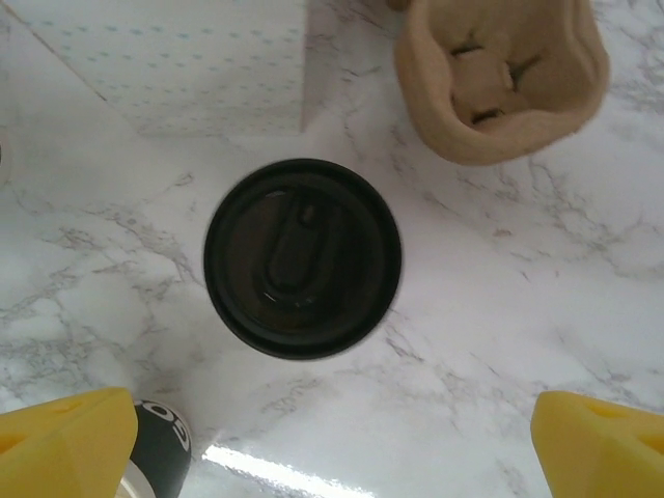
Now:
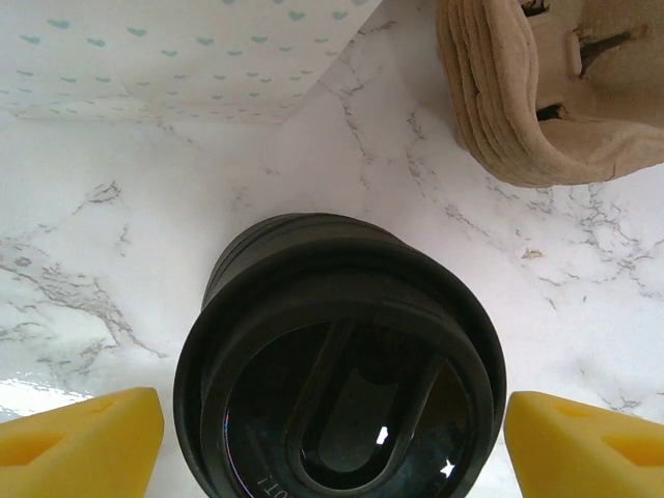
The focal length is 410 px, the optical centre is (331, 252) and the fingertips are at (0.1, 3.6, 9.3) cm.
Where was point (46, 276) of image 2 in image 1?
[143, 231]
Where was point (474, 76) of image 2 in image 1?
[412, 87]
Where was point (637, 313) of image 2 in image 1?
[614, 292]
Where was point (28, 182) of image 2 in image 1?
[139, 172]
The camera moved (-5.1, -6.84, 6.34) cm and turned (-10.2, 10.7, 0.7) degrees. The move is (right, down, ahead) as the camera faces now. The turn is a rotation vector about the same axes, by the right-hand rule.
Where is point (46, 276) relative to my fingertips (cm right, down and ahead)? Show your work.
Match in image 1: (143, 231)
Lens distortion: small
With the camera's turn undone = (143, 231) rotated by (10.2, -10.7, -0.7) degrees = (32, 152)
Disparity in y = 152 - 276 = -124 px
Pixels from centre = 152 - 252 = -100 px
Depth = (focal length * move down - pixels from centre * move ahead) / disparity = (410 * (-6.84) - (-100) * 6.34) / (-124) = (-2804.4 - (-634)) / (-124) = -2170.4 / (-124) = 17.5 cm
Right of the camera: about -12.4 cm
Down from the camera: about 1.0 cm
From the fingertips = (right, down, depth) - fingertips = (-12.4, 1.0, 17.5) - (0.1, 3.6, 9.3) = (-12.5, -2.6, 8.2) cm
If I closed now, would that point be between the fingertips? no
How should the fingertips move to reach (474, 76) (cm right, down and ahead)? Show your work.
Match in image 1: (412, 87)
Lens distortion: small
With the camera's turn undone = (412, 87) rotated by (10.2, -10.7, -0.7) degrees = (335, -2)
Disparity in x = 335 - 474 = -139 px
Pixels from centre = 335 - 331 = 4 px
Depth = (focal length * move right - pixels from centre * move ahead) / disparity = (410 * (-5.1) - 4 * 6.34) / (-139) = (-2091 - 25.36) / (-139) = -2116.36 / (-139) = 15.2 cm
Right of the camera = (x - centre x) * depth / focal length = (474 - 331) * 15.2 / 410 = 5.3 cm
Down from the camera = (y - centre y) * depth / focal length = (76 - 252) * 15.2 / 410 = -6.5 cm
From the fingertips = (right, down, depth) - fingertips = (5.3, -6.5, 15.2) - (0.1, 3.6, 9.3) = (5.2, -10.1, 5.9) cm
If I closed now, would that point be between the fingertips? no
